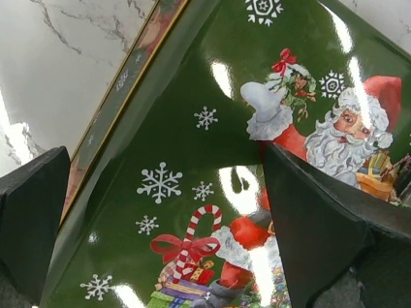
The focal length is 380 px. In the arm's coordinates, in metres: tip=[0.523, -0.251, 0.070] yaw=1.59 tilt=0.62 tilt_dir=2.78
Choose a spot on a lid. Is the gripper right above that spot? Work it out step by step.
Lid: at (212, 94)
Going straight down, the gripper lands at: (164, 152)
Offset right in the image ≈ 0.016 m
Offset up in the image ≈ 0.025 m
Image right, in the arm's axes = (cos(yaw), sin(yaw)) = (cos(1.59), sin(1.59)) = (-0.019, 1.000)
Image up, in the arm's axes = (-sin(yaw), cos(yaw)) = (-1.000, -0.019)
Move = offset right × image right + offset up × image up = 0.016 × (-0.019, 1.000) + 0.025 × (-1.000, -0.019) = (-0.025, 0.016) m
Target = tip + move = (0.523, -0.251) + (-0.025, 0.016) = (0.498, -0.235) m
Length of the move = √((-0.025)² + 0.016²) = 0.030 m
Lined up (within 0.02 m)? 0.030 ≥ 0.02, so no
